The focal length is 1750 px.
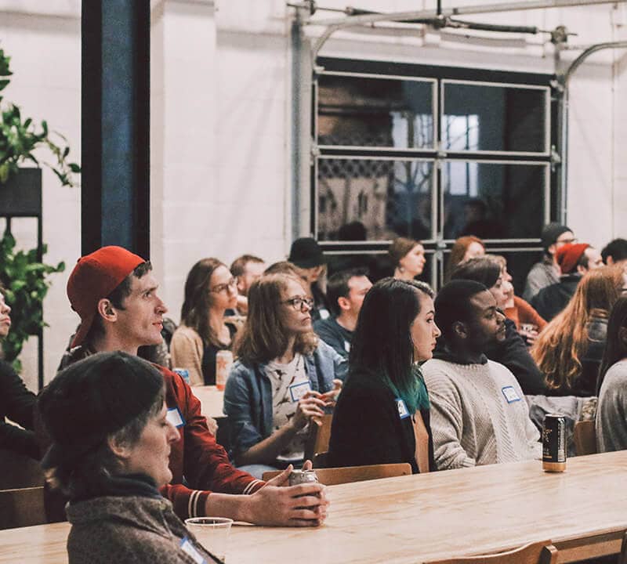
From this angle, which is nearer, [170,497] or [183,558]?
[183,558]

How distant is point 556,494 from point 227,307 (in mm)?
4924

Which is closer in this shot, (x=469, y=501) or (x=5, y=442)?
(x=469, y=501)

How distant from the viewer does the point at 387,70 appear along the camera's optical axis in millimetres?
15186

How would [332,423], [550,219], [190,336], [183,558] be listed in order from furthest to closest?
[550,219], [190,336], [332,423], [183,558]

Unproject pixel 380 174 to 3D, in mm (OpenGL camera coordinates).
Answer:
(583, 937, -15233)

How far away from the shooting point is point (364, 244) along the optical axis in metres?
15.1

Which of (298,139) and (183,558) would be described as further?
(298,139)

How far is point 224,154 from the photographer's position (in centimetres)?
1399

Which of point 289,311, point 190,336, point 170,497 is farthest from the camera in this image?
point 190,336

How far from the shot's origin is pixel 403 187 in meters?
15.5

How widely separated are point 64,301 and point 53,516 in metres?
7.81

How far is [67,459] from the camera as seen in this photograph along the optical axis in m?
3.25

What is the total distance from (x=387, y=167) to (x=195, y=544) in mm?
11910

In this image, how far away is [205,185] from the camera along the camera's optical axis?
526 inches

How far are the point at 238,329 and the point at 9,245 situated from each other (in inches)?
69.9

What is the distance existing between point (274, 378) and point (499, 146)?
9081 millimetres

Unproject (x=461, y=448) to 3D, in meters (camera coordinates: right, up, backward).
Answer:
(0.55, -0.62, -6.56)

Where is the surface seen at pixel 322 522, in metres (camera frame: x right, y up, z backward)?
(0.02, -0.64, -4.68)

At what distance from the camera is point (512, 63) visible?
16.4 meters

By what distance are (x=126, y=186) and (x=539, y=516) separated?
2318 mm

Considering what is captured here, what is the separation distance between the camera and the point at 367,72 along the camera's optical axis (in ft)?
49.3

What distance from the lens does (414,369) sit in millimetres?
6413
